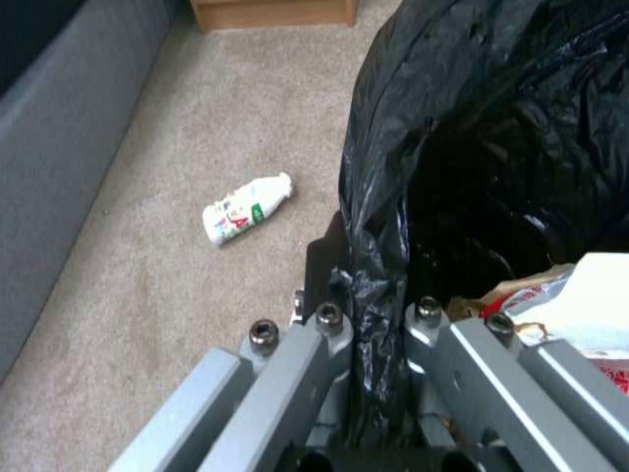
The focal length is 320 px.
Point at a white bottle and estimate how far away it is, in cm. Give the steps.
Position in the image: (252, 204)
Opposite edges: (206, 229), (290, 182)
Size in pixels = √((290 − 206)² + (229 − 182)²) = 96 px
Actual size ≈ 14.4 cm
Depth = focal length × actual size ÷ size in pixels = 320 × 14.4 ÷ 96 = 48.0 cm
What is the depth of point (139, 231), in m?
0.57
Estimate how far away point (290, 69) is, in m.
0.71
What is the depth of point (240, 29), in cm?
81.3
